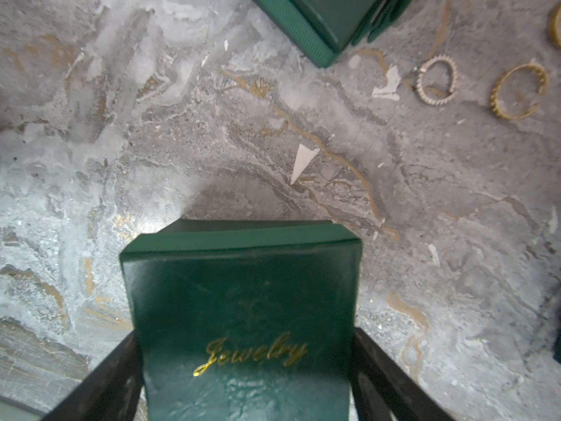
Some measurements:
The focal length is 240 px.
the grey marble tabletop at column 181, row 127 depth estimate (inches) ... 4.4
estimated depth of the point at column 264, row 280 (inches) ... 3.2
the point at column 340, row 73 distance from viewpoint (inches) ... 4.4
camera-to-dark green square box at column 238, row 285 distance (inches) ... 3.2
sensor-to-Jewelry box at column 242, row 309 distance (inches) ... 3.3
foreground pick, the point at column 232, row 401 vs the point at column 508, row 102 ... point at column 232, row 401
the point at column 195, row 290 distance from viewpoint (inches) ... 3.1
